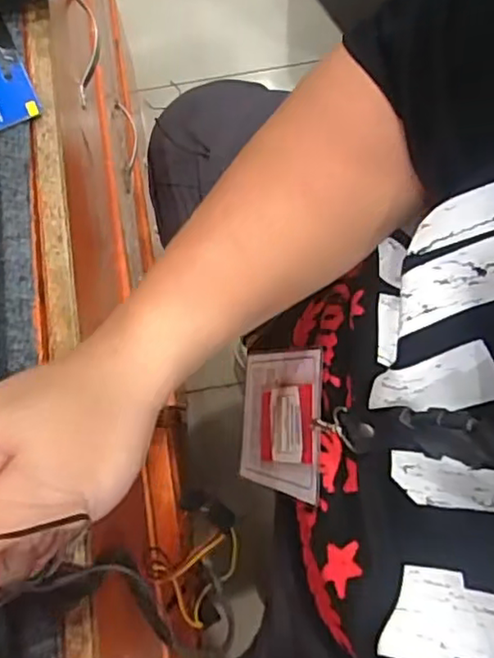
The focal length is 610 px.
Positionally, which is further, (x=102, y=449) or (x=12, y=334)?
(x=12, y=334)

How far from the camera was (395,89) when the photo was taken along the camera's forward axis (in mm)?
344

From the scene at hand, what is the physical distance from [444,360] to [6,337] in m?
0.237

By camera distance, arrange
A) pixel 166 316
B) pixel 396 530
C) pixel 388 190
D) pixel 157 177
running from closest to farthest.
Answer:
pixel 166 316
pixel 388 190
pixel 396 530
pixel 157 177

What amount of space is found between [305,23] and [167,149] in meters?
0.798

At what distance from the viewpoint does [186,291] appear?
11.64 inches

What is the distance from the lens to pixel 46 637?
13.09 inches

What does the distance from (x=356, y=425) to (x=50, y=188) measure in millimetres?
231

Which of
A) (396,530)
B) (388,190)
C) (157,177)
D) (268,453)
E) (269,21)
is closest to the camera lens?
(388,190)

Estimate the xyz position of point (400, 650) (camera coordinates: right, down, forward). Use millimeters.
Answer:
(75, 155, 357)

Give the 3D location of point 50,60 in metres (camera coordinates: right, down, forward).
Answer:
(-0.133, -0.181, 0.380)

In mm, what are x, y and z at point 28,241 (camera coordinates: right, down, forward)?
(-132, -55, 359)

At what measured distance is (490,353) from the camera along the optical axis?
31.7 centimetres

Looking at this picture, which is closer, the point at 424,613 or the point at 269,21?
the point at 424,613

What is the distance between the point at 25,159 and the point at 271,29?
997 mm

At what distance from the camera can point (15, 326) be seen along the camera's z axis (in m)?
0.351

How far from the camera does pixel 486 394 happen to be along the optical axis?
0.323 meters

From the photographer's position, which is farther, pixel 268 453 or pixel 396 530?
pixel 268 453

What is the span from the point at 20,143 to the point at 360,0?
3.340ft

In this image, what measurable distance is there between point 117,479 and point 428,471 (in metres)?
0.173

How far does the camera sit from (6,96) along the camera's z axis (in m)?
0.370

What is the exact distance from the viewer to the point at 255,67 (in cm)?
121.5

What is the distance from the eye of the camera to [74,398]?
0.855 ft
